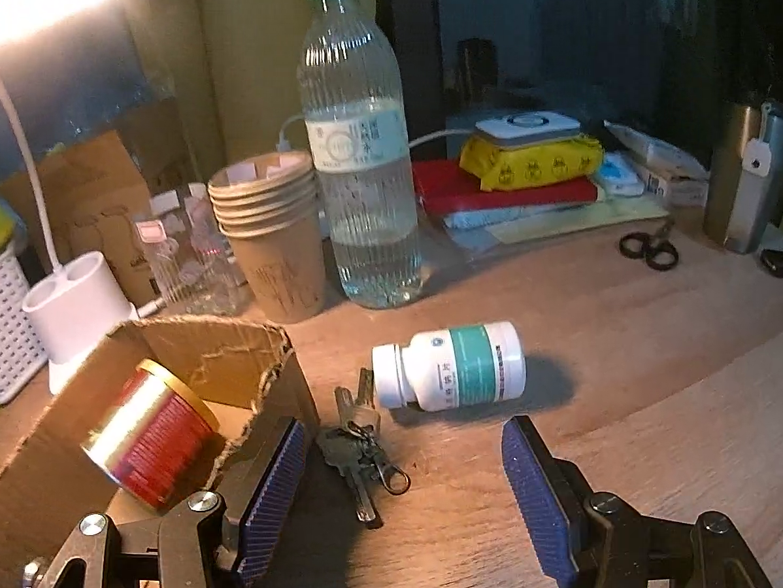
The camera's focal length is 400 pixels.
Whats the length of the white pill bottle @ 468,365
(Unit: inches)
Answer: close to 3.0 in
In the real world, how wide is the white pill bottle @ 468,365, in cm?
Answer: About 4.0 cm, judging by the image.
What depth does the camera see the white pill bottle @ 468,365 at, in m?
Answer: Somewhere near 0.194 m.
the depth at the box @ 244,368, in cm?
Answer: Somewhere near 20.3 cm.
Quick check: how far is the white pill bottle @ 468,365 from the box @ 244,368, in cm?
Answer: The distance is about 11.7 cm.
